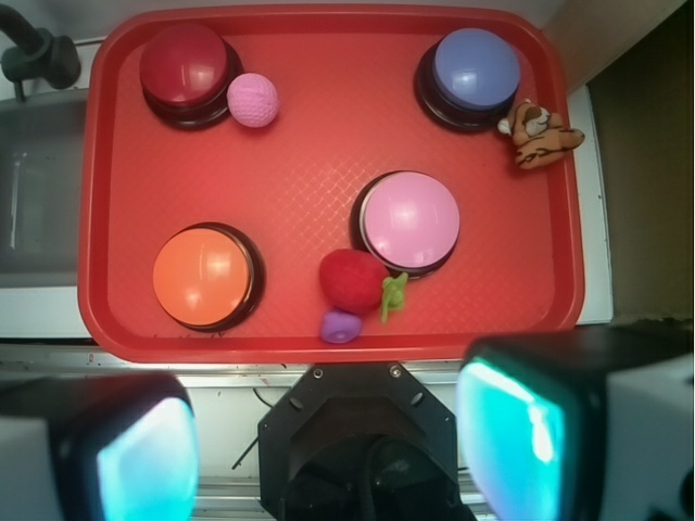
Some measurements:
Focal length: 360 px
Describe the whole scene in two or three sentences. A red tray holds four round push buttons with dark bases, coloured red, blue, pink and orange. Scattered among them are a textured pink ball, a striped toy animal, a fuzzy red object and small purple and green items. Part of a black gripper with two glowing blue-green pads shows at the bottom.
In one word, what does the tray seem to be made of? Plastic
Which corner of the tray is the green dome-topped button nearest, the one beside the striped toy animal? Top right, but that button is blue.
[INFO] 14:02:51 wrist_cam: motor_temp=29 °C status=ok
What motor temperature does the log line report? The log line reports a motor temperature of 29 °C.
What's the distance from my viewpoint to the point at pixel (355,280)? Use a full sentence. Along the camera's viewing axis, the point at pixel (355,280) is 253 mm out.
